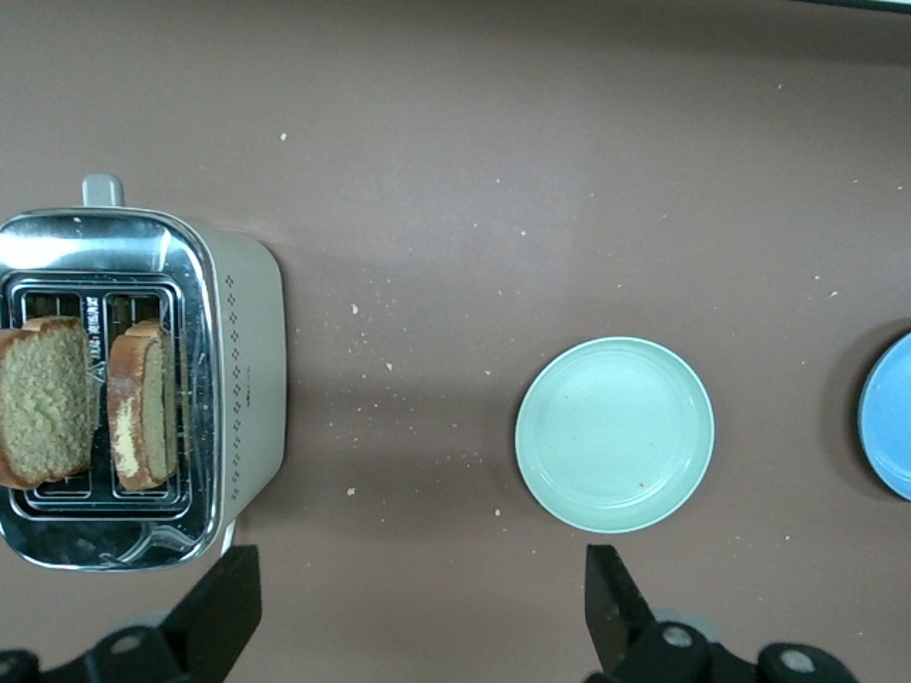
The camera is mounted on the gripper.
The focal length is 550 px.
Q1. A puck slides from the toaster horizontally toward the left border of the image. Will it go over the image's central vertical line?
A1. no

Q2. Suppose a hand presses on the camera-view left side of the toaster and shoves it sideways; will the toaster go toward the gripper or away from the gripper?
A2. toward the gripper

